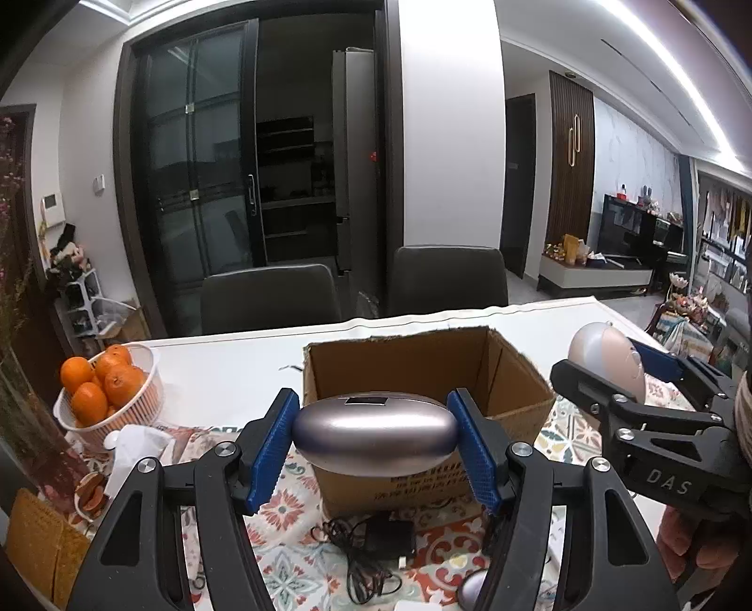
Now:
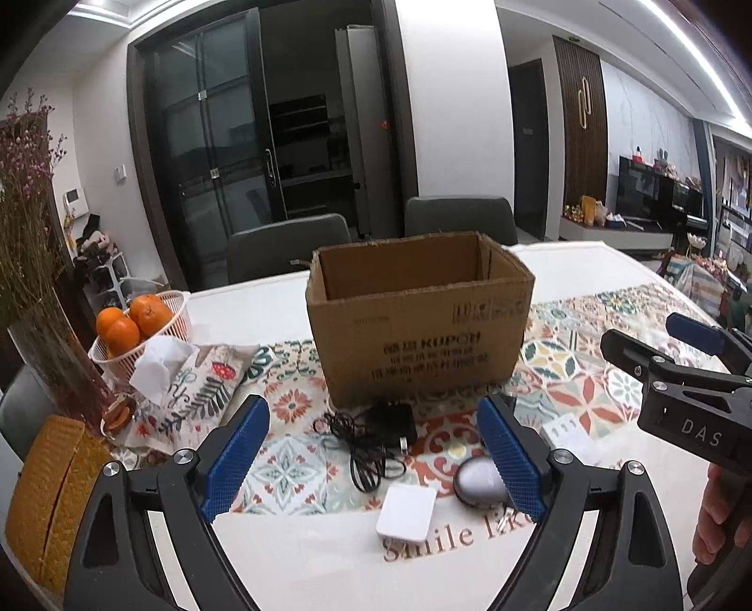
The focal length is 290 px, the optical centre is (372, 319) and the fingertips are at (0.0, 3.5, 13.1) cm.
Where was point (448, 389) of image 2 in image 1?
[449, 497]
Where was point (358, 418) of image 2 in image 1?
[357, 528]
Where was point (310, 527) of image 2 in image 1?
out of view
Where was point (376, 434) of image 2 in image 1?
[376, 552]
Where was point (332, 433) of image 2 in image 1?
[331, 542]
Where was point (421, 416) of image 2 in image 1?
[422, 526]
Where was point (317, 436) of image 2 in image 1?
[314, 546]
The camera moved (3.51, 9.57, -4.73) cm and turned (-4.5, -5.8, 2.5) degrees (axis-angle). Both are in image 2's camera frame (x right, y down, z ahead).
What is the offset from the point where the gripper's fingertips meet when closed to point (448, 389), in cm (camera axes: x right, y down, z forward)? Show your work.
Same point in image 1: (449, 497)
Lens distortion: too large to triangulate
Estimated depth ≈ 33.7 cm
Right of the camera ≈ 9.2 cm
Down from the camera ≈ 8.6 cm
Offset = (right, down, depth) - fingertips = (9.2, 8.6, 33.7) - (0.0, 3.5, 13.1) = (9.2, 5.1, 20.6) cm
Would closing now pinch that exact spot? no
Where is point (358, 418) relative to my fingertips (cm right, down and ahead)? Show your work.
Same point in image 1: (357, 528)
Lens distortion: too large to triangulate
Estimated depth ≈ 32.5 cm
Right of the camera ≈ -1.6 cm
Down from the camera ≈ 11.6 cm
Offset = (right, down, depth) - fingertips = (-1.6, 11.6, 32.5) - (0.0, 3.5, 13.1) = (-1.6, 8.1, 19.4) cm
Would closing now pinch that exact spot? no
